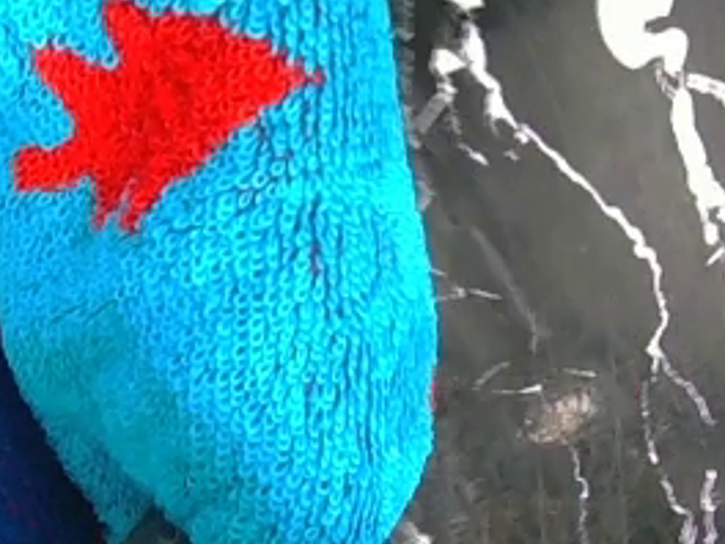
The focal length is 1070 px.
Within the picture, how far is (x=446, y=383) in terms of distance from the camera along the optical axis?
176 mm

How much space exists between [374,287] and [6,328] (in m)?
0.044

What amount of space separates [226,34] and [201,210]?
0.75 inches

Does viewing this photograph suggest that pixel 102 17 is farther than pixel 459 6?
No

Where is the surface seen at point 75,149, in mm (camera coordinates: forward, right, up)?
(119, -32, 13)

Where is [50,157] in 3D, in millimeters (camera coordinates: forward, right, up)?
(119, -35, 13)

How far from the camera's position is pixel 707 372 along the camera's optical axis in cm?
19.8

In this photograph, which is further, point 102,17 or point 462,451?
point 462,451

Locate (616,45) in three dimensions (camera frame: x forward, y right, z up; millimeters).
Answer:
(189, 42, 38)

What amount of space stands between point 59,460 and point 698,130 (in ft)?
0.412

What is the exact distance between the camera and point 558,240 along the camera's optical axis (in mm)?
185

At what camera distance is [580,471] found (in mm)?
187

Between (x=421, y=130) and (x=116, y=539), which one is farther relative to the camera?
(x=421, y=130)

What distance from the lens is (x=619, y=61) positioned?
189mm

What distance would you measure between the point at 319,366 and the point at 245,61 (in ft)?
0.112

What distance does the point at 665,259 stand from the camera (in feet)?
0.636

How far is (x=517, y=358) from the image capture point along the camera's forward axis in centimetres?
18.2

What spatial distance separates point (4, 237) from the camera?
123 millimetres

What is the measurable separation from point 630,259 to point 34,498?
0.360 ft

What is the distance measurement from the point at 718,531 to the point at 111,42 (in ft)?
0.472

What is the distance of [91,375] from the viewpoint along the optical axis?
0.396 feet
